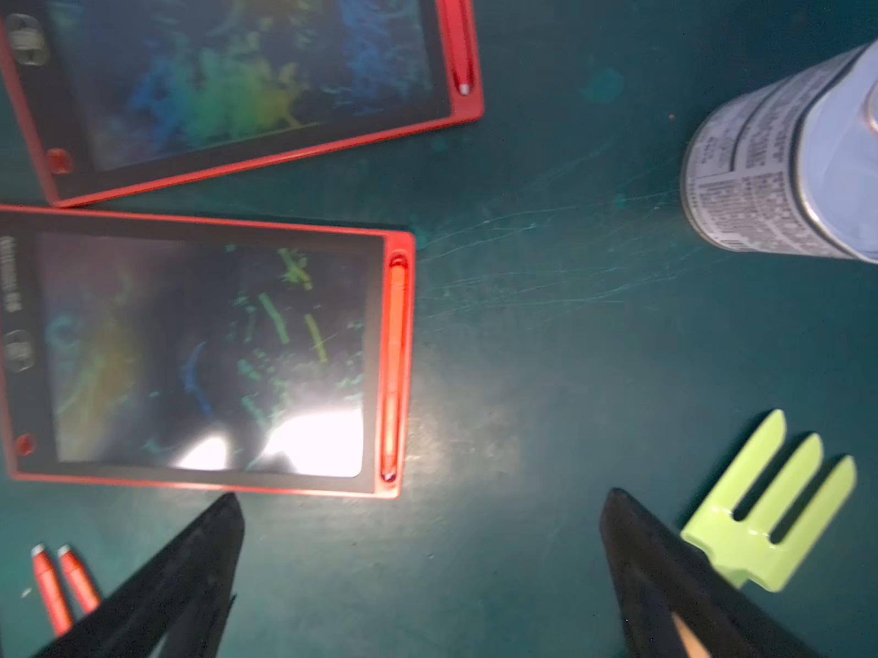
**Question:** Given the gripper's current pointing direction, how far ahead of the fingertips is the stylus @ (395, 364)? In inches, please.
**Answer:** 4.3

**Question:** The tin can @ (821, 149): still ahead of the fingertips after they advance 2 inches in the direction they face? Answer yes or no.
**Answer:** Yes

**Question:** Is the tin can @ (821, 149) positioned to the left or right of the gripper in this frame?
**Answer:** right

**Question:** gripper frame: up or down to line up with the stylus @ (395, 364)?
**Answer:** down

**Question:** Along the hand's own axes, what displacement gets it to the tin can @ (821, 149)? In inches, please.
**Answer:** right by 5.8, up by 3.0, forward by 3.2

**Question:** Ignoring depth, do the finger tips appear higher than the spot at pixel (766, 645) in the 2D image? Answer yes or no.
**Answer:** Yes

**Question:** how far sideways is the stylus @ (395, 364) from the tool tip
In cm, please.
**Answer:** left by 1.2

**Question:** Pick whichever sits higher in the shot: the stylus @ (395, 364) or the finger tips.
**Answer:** The stylus @ (395, 364)

